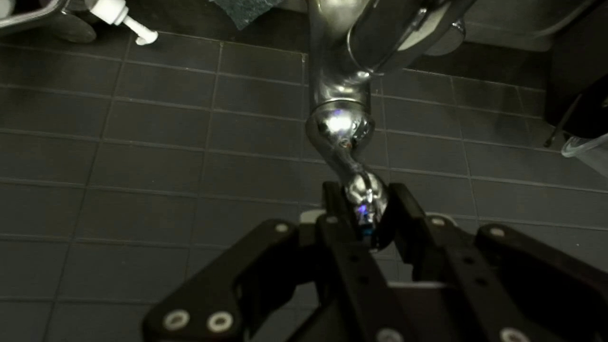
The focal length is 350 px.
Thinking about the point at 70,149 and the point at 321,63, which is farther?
the point at 70,149

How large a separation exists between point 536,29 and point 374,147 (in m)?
0.221

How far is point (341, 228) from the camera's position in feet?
0.397

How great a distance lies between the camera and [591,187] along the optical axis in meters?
0.442

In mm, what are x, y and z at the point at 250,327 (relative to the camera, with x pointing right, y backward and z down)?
(-15, -95, 43)

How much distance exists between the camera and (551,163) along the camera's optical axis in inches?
17.55

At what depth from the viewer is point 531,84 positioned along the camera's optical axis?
1.600ft

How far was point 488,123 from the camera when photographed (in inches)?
17.82

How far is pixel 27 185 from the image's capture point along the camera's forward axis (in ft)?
1.043

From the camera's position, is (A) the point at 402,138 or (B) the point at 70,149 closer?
(B) the point at 70,149

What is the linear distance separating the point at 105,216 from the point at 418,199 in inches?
12.48

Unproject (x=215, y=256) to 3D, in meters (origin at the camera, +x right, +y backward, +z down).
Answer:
(-0.083, -0.325, 0.079)

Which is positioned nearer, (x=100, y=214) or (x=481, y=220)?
(x=100, y=214)

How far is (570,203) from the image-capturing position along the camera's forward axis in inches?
16.79

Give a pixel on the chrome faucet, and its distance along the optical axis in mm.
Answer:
(339, 95), 243 mm

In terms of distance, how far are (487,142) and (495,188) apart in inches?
2.44

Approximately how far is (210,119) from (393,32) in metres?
0.272

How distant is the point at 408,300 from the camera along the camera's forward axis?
9.0 centimetres

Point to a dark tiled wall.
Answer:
[152,190]

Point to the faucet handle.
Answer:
(351, 166)
